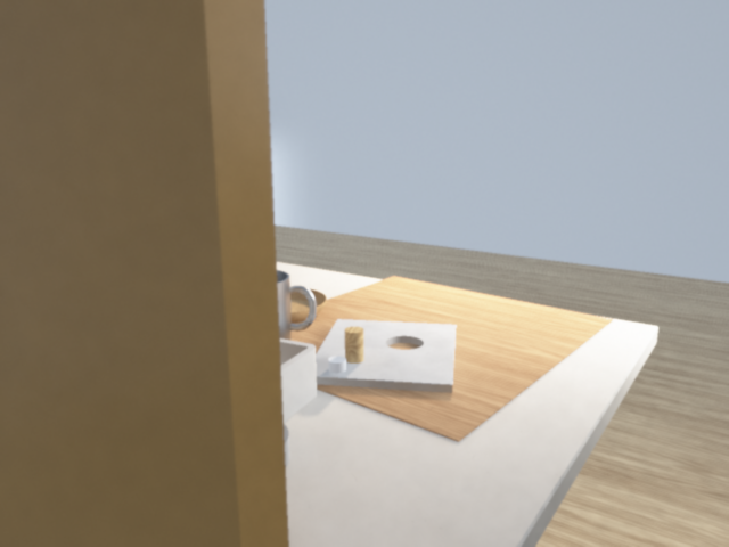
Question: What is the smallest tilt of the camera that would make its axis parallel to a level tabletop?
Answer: 15 deg

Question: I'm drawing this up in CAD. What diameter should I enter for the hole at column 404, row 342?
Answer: 5.1 cm

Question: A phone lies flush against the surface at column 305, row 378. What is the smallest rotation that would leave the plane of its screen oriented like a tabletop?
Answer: 90 deg

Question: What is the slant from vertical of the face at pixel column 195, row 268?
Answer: 0 deg

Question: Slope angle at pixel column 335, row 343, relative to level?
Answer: 0 deg

